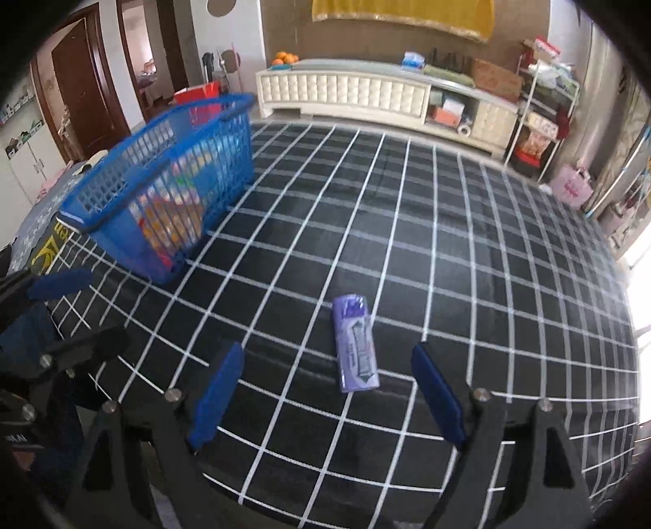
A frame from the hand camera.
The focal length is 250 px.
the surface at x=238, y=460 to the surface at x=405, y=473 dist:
13.0 cm
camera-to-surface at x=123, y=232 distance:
15.5 cm
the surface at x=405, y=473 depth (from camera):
13.9 cm
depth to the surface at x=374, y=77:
109.9 cm
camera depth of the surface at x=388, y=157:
37.2 cm
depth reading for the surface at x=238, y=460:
14.6 cm
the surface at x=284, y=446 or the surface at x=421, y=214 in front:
the surface at x=284, y=446
